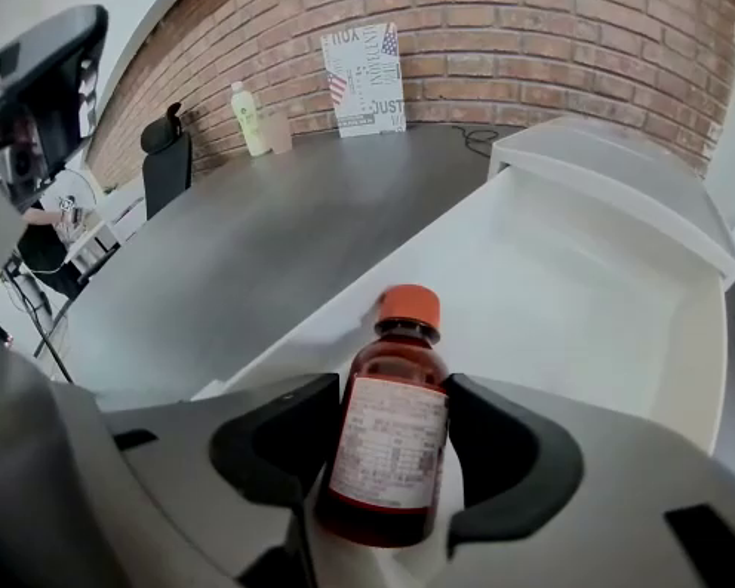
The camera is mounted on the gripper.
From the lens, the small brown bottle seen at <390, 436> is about 8 centimetres away.
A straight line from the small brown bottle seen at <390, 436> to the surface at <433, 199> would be 26 centimetres long.
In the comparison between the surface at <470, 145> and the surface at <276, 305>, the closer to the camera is the surface at <276, 305>.
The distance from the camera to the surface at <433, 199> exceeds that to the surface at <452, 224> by 14 centimetres.
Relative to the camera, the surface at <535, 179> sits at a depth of 12 centimetres.
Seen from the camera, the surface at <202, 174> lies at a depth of 100 centimetres.
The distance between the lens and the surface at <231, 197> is 41 centimetres.
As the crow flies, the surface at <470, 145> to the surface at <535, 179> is 32 centimetres.
